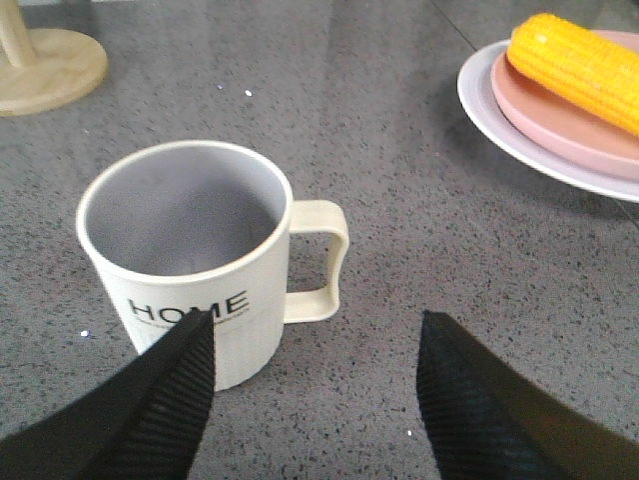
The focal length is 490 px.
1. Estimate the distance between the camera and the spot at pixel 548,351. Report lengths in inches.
10.5
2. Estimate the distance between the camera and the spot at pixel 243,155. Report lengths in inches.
8.8
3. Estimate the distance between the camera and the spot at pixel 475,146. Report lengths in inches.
15.3
